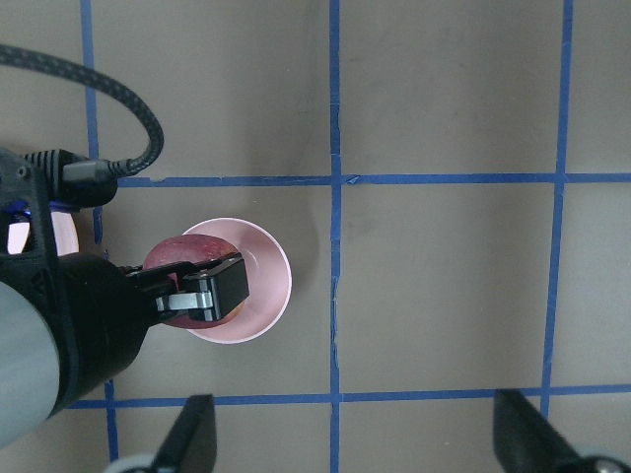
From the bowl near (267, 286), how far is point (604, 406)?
About 409 mm
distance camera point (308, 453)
About 515 mm
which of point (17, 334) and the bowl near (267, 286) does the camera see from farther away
The bowl near (267, 286)
